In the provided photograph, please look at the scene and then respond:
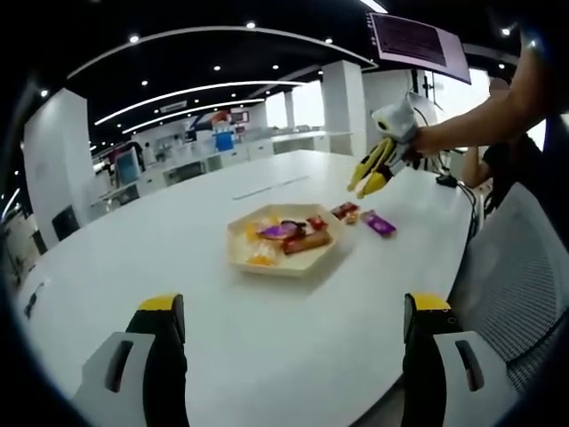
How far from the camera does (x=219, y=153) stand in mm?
2237

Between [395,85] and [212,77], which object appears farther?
[212,77]

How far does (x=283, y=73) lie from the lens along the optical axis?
4372 mm

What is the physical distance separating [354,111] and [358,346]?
4446mm

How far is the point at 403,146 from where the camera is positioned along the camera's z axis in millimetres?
299

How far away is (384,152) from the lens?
12.79 inches

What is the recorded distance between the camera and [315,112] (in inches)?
201.80

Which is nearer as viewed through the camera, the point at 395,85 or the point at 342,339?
the point at 342,339

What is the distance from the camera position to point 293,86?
206.95 inches

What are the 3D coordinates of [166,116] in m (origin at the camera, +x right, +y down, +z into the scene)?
(-4.407, -3.463, 4.813)

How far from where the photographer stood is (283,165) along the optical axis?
959 mm

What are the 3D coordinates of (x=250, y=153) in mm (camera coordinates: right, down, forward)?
(-588, -869, 2476)

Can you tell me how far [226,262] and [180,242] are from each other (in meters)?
0.16

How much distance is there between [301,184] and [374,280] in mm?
457

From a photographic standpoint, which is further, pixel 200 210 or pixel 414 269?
pixel 200 210

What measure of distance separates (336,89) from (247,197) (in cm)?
423.0

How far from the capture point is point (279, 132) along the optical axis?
14.029 feet
